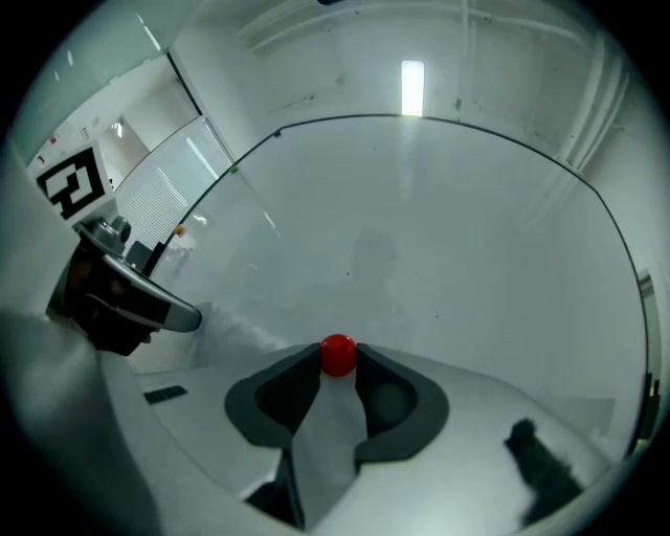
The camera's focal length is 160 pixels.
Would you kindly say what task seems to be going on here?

A gripper seems to be holding a small red object in front of a whiteboard, perhaps to place it there or take it away.

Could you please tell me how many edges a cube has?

12 edges

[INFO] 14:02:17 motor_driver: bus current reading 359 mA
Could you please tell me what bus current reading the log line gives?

359 mA

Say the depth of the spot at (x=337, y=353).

It's about 10.0 centimeters away.

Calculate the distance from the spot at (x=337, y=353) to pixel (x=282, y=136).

59.5 centimeters or so.

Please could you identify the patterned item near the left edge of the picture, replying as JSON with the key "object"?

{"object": "square black-and-white marker"}

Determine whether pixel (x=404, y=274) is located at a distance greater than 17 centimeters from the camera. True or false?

false

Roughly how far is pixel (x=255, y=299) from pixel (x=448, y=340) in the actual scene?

Just about 17.2 centimeters.

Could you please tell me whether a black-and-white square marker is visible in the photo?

Yes, a black-and-white square marker is visible.

